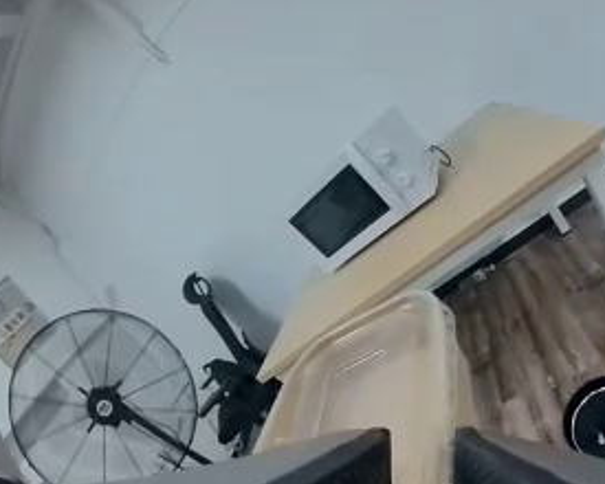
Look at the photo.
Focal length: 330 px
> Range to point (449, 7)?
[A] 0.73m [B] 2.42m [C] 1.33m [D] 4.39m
C
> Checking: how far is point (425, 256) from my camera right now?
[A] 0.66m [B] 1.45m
A
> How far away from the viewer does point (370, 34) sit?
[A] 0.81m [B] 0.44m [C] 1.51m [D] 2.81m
C
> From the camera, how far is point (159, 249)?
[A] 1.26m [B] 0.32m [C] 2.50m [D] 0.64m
C
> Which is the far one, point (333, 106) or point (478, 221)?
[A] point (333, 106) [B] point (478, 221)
A
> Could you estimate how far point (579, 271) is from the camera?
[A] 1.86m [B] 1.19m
B
